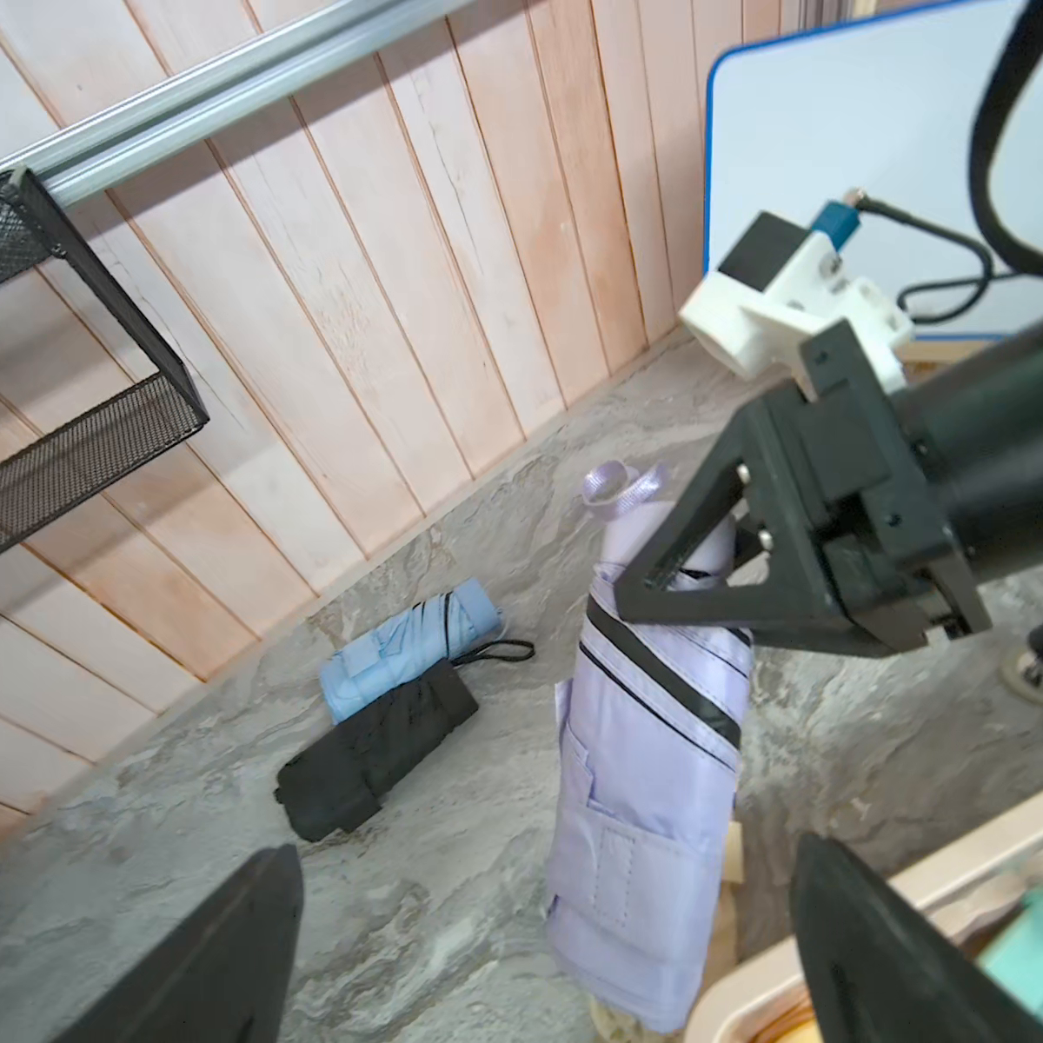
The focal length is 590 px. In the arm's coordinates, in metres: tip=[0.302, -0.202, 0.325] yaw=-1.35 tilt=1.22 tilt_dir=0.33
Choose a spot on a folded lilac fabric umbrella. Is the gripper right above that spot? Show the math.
Folded lilac fabric umbrella: at (649, 767)
Spot straight below the gripper: (653, 974)
Error right in the picture ~ 0.010 m
Error up in the picture ~ 0.047 m
Picture right, in the arm's axes = (cos(yaw), sin(yaw)) = (cos(-1.35), sin(-1.35)) = (0.219, -0.976)
Picture up, in the arm's axes = (-sin(yaw), cos(yaw)) = (0.976, 0.219)
Move = error right * picture right + error up * picture up = 0.010 * (0.219, -0.976) + 0.047 * (0.976, 0.219) = (0.048, 0.001) m
Goal = tip + move = (0.302, -0.202) + (0.048, 0.001) = (0.350, -0.201) m
Distance to move = sqrt(0.048**2 + 0.001**2) = 0.048 m
Lined up (within 0.02 m)? 0.048 >= 0.02, so no
